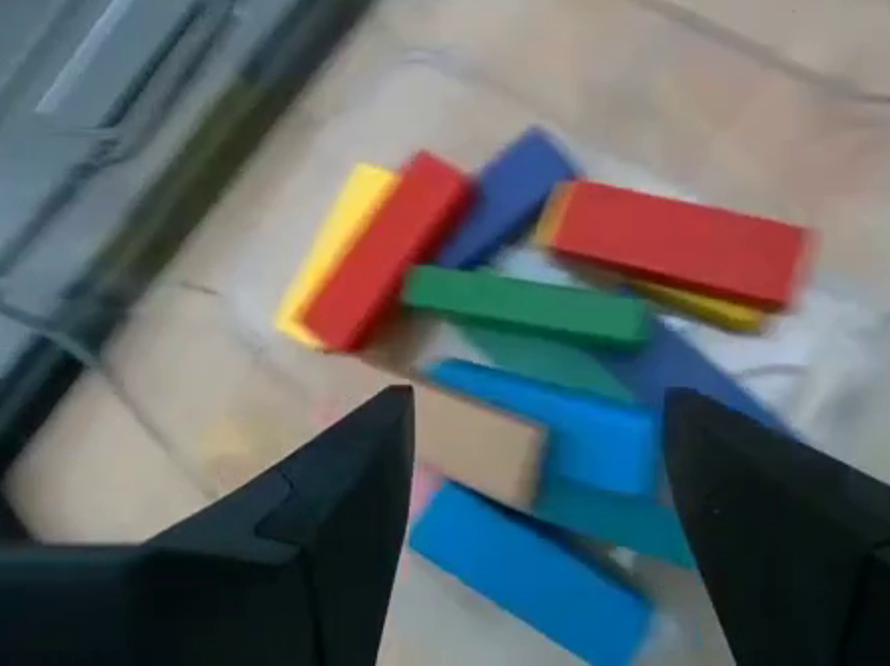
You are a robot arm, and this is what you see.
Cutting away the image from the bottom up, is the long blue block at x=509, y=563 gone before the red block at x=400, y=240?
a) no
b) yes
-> b)
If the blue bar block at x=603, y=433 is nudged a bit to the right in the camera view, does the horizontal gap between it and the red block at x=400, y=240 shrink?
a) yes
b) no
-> b)
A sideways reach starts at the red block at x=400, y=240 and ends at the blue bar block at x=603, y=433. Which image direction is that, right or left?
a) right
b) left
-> a)
